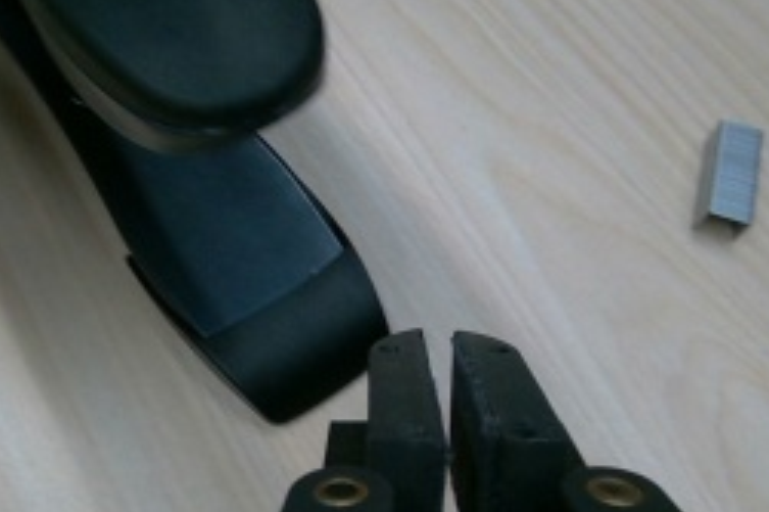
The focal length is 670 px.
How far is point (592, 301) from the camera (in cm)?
18.5
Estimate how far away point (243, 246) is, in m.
0.170
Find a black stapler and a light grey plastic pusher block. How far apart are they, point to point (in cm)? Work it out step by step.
Black stapler: at (170, 62), depth: about 8.3 cm
Light grey plastic pusher block: at (730, 188), depth: about 18.9 cm
Gap in the image plane: about 12.7 cm
Depth gap = 18.9 - 8.3 = 10.6 cm
Total distance = sqrt(gap in the image plane^2 + depth gap^2) = sqrt(12.7^2 + 10.6^2) = 16.5 cm
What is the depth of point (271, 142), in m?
0.199
